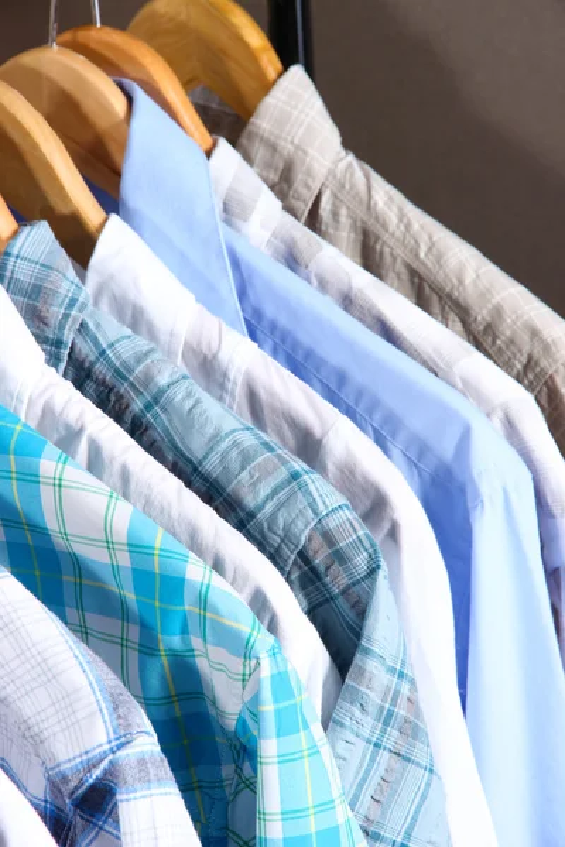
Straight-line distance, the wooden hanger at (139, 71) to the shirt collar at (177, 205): 10.1 cm.
